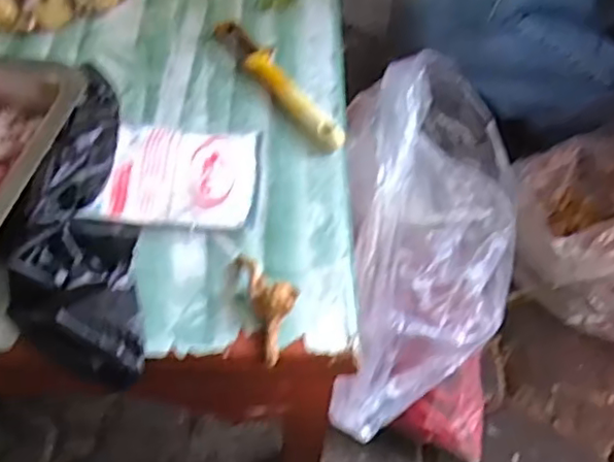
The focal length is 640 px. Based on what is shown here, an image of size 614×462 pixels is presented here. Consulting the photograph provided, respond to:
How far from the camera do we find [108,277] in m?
0.40

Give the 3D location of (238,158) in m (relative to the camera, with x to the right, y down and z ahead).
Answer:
(-0.050, -0.053, 0.468)

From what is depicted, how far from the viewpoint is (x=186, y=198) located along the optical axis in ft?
1.46

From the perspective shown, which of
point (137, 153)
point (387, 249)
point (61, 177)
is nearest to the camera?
point (61, 177)

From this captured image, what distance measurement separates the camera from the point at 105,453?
2.240ft

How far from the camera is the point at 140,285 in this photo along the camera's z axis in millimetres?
404

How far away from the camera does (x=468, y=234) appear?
706 millimetres

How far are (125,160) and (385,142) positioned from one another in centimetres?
21.0

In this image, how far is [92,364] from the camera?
0.37 metres

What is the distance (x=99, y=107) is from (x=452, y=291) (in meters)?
0.37

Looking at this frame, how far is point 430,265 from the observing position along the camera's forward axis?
644mm

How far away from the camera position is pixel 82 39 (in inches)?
21.82

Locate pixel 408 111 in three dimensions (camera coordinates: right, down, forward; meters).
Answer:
(0.084, -0.098, 0.531)

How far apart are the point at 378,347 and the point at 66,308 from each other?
26.5 cm

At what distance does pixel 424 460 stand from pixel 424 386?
113 mm

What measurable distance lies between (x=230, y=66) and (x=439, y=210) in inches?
10.37

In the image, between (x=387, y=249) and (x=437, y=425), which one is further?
(x=437, y=425)

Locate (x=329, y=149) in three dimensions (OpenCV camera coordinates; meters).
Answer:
(0.017, -0.062, 0.484)

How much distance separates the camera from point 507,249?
689 mm

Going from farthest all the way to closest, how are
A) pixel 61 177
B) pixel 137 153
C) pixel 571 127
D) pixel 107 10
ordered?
pixel 571 127 > pixel 107 10 > pixel 137 153 > pixel 61 177

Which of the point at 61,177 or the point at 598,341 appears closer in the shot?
the point at 61,177

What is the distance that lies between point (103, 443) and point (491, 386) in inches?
17.30

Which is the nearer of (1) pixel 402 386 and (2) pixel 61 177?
(2) pixel 61 177
